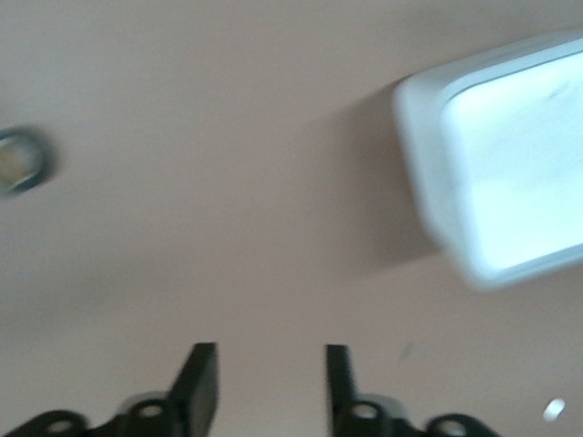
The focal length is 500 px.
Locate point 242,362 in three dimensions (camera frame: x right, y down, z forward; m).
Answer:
(-0.049, 0.143, 0.501)

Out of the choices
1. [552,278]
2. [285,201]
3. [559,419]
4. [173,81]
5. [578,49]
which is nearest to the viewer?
[578,49]

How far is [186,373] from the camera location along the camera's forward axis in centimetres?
14.2

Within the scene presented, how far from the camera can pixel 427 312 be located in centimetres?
49.2

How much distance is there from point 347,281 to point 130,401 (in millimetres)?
245

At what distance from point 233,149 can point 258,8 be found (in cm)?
11.7

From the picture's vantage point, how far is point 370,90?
0.418m

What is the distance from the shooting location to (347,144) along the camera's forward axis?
433 millimetres

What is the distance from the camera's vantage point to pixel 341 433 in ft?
0.365

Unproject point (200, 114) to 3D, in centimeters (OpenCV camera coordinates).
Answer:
(-7.7, -8.8, 41.9)

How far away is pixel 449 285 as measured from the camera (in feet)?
1.586

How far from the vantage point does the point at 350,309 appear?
1.597 feet

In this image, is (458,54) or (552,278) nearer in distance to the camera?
(458,54)

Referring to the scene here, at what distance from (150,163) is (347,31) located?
0.200 metres

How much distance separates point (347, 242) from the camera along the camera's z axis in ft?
1.521

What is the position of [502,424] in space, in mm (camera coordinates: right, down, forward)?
(233, 227, 544)

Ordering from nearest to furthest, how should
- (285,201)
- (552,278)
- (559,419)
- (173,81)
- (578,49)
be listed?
(578,49)
(173,81)
(285,201)
(552,278)
(559,419)

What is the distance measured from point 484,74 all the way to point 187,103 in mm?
235

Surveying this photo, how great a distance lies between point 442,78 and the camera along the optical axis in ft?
1.152

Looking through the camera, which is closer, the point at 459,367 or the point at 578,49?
the point at 578,49

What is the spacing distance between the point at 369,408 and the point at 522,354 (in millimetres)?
464

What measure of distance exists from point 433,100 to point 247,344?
297 mm
